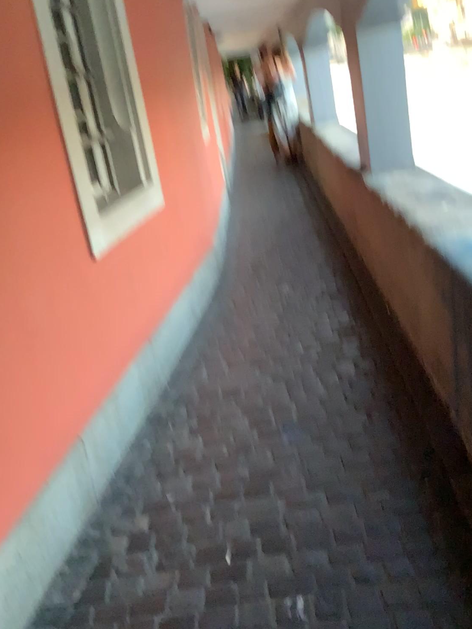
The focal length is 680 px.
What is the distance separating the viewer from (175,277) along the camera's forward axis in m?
3.75

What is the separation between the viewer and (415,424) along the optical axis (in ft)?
8.21

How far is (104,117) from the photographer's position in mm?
3190

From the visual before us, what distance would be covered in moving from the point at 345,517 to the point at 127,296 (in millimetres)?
1396

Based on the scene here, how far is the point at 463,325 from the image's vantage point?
6.89 ft

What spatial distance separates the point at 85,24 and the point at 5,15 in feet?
3.41

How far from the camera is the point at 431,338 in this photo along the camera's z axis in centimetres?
266

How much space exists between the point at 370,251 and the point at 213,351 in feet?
3.56

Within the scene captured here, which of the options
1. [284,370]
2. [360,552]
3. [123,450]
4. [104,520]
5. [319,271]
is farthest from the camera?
[319,271]

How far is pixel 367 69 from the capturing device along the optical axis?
3.97 meters

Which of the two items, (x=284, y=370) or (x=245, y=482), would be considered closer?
(x=245, y=482)

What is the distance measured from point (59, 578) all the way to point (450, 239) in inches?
68.4

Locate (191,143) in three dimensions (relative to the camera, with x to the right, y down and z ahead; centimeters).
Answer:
(-29, -111, 438)

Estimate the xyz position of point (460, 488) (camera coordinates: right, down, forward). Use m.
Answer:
(0.70, 0.54, 2.11)

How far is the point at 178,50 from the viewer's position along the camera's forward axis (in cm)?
440

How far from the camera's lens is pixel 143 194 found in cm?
323

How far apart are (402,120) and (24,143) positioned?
8.99 feet

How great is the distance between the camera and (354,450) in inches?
95.3

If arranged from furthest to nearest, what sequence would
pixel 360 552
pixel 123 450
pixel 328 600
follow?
pixel 123 450 > pixel 360 552 > pixel 328 600

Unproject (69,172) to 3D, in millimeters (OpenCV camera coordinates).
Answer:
(-602, -517, 2467)

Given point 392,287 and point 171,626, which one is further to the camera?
point 392,287

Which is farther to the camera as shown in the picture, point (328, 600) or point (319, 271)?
point (319, 271)

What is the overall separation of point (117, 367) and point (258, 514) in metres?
0.93
